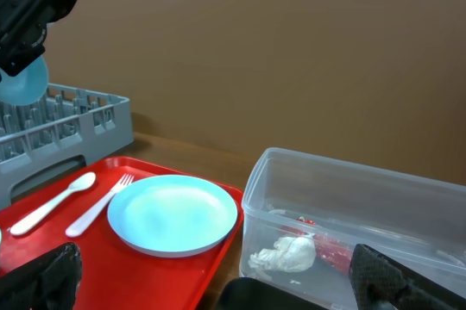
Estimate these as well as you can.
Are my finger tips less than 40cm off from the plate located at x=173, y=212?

Yep

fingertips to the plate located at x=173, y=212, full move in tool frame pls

6.6cm to the left, 18.4cm down and 27.5cm forward

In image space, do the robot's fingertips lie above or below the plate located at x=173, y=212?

Below

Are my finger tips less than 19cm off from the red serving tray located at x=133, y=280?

Nope

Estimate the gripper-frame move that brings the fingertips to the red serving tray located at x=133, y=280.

9.2cm to the left, 18.4cm down and 15.0cm forward

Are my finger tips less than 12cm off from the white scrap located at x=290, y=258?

Nope

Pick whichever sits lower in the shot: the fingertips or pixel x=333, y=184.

The fingertips

